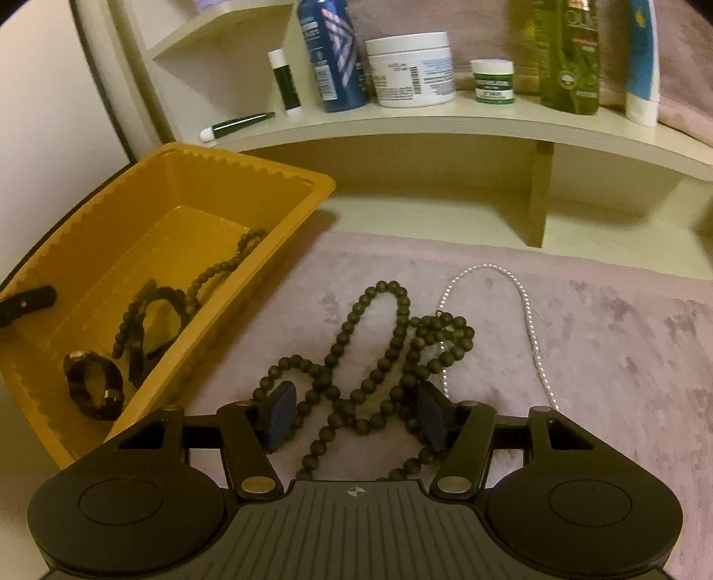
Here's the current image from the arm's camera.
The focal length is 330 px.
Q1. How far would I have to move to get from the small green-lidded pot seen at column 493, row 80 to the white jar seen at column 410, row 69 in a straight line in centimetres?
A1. 5.8 centimeters.

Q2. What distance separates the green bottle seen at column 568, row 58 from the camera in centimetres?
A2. 13.6 centimeters.

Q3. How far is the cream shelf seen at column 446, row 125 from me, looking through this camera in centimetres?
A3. 18.6 centimeters.

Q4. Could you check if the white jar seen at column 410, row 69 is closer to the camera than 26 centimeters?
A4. Yes.

